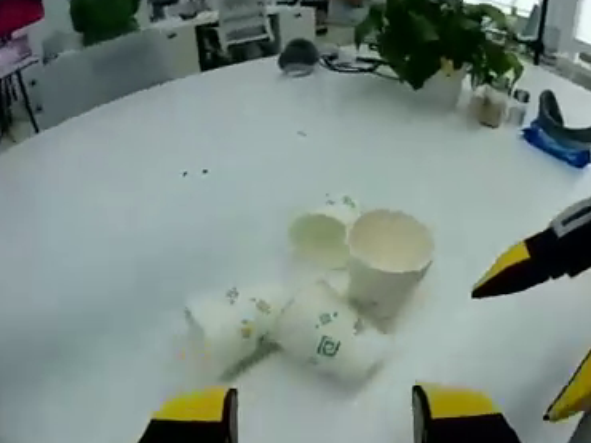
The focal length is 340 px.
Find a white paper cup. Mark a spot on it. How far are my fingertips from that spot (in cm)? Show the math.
Where the fingertips would meet: at (314, 363), depth ≈ 12.4 cm
White paper cup: at (388, 243), depth ≈ 27.3 cm
Forward = object depth − fingertip depth = 27.3 − 12.4 = 14.9 cm
Right of the fingertips ≈ 5.8 cm
Down from the fingertips ≈ -4.1 cm
Straight-line distance = √(forward² + right² + down²) = √(14.9² + 5.8² + (-4.1)²) = 16.5 cm
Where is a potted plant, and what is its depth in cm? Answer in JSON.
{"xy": [435, 39], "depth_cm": 59.1}
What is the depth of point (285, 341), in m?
0.268
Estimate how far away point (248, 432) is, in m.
0.244
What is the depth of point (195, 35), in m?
2.369
